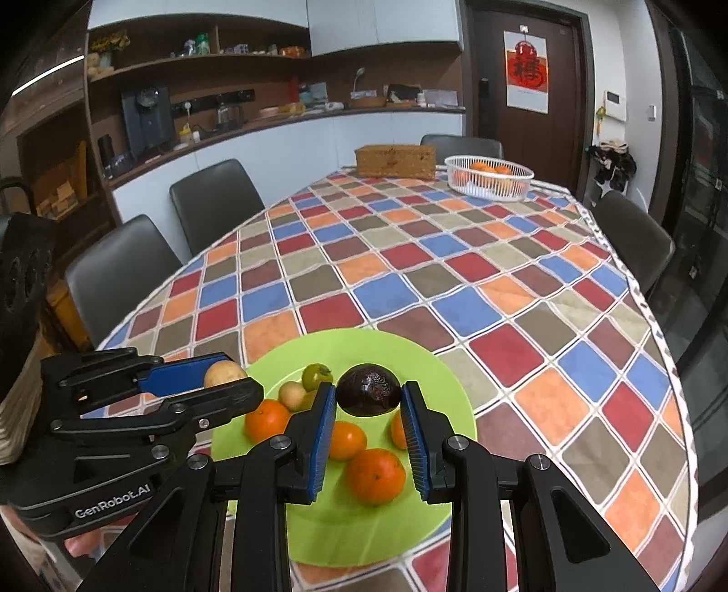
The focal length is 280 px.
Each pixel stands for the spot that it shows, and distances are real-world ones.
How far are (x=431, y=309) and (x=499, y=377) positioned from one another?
0.120m

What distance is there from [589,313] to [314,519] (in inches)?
15.90

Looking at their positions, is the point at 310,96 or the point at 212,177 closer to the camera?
the point at 212,177

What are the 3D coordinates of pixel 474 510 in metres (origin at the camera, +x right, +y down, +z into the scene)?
(0.025, 0.046, 0.051)

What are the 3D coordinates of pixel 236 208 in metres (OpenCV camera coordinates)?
(-0.539, -0.430, 1.003)

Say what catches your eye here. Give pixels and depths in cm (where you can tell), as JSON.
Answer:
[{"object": "white mesh basket", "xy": [488, 177]}, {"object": "small tan fruit", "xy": [292, 395], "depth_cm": 22.6}, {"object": "green plate", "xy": [364, 346], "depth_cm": 27.6}, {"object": "small green fruit", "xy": [317, 375]}, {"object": "dark wrinkled fruit", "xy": [368, 391], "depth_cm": 11.4}, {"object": "round tan fruit", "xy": [223, 374], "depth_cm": 13.4}]

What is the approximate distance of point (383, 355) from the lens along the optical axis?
267 mm

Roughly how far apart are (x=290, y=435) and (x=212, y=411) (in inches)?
1.94

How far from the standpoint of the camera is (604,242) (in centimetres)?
45.6

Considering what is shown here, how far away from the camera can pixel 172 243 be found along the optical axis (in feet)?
2.835

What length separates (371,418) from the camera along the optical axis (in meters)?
0.227

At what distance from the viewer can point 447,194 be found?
2.214ft

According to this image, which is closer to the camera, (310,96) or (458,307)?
(458,307)

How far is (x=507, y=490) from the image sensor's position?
0.062m

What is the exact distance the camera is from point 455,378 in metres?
0.233

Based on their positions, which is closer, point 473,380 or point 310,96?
point 473,380

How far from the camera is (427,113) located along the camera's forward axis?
1443 mm

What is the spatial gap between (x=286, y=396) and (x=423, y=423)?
16.4 centimetres
